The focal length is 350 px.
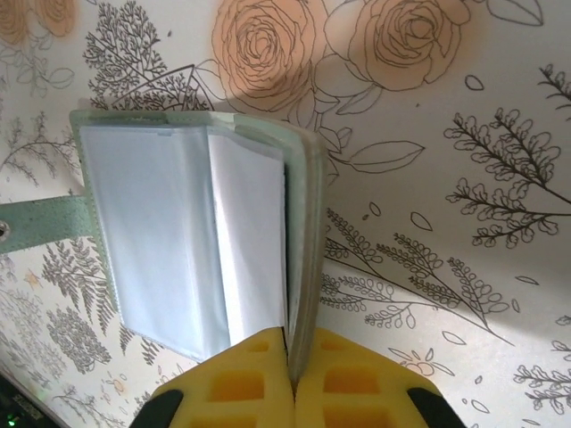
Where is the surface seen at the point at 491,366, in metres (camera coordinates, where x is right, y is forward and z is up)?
(0.058, 0.099, -0.044)

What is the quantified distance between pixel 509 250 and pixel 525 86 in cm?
3.9

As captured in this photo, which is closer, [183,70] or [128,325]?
[183,70]

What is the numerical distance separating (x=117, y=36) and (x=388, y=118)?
109mm

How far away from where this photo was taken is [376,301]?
111mm

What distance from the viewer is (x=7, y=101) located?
0.613 feet

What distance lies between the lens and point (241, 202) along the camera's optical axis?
4.00 inches

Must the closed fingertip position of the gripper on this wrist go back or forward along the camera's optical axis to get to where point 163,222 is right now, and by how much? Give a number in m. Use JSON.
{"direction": "forward", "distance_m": 0.041}

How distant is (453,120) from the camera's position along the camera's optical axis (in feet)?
0.279

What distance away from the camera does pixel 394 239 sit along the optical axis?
0.334 ft

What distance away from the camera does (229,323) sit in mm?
131

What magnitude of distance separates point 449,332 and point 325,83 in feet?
0.265

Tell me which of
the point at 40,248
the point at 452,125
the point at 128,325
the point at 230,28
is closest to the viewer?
the point at 452,125

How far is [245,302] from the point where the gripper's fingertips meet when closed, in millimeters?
28

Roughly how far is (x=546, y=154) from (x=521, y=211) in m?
0.014

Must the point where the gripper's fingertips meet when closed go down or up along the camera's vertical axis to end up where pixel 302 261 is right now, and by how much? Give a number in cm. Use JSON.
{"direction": "up", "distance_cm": 2.5}

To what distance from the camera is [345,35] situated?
0.092m

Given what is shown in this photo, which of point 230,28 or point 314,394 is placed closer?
point 314,394

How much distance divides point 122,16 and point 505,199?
0.463 feet

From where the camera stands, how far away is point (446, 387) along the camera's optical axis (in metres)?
0.108

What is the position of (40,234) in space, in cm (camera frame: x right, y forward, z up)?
(-11.2, 15.6, -1.0)

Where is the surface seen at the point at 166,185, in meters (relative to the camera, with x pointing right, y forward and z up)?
(-0.045, 0.129, 0.010)

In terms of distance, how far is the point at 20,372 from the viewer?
32.3cm

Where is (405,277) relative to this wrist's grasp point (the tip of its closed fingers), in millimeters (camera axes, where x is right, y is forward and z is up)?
(34, 11, 16)

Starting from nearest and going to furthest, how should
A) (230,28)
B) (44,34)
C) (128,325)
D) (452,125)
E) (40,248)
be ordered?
(452,125) → (230,28) → (44,34) → (128,325) → (40,248)

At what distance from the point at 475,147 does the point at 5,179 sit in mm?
260
